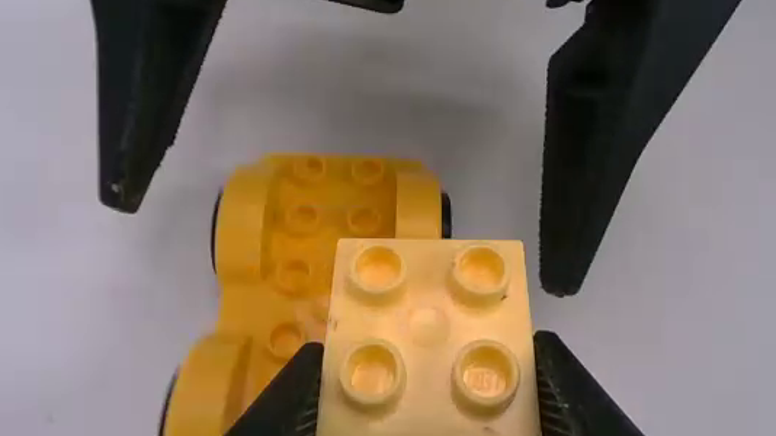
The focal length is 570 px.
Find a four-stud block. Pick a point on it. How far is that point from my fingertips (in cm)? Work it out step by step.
Where the fingertips would meet: pixel (425, 369), depth ~ 9.5 cm
Four-stud block: pixel (427, 378), depth ~ 8.2 cm
Ahead = object depth - fingertip depth = 8.2 - 9.5 = -1.3 cm
Right of the fingertips ~ 0.0 cm
Down from the fingertips ~ -0.3 cm
Straight-line distance = sqrt(ahead**2 + right**2 + down**2) = sqrt((-1.3)**2 + 0.0**2 + (-0.3)**2) = 1.3 cm
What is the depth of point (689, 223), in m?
0.19
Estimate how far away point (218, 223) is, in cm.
14.4
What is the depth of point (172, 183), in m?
0.18
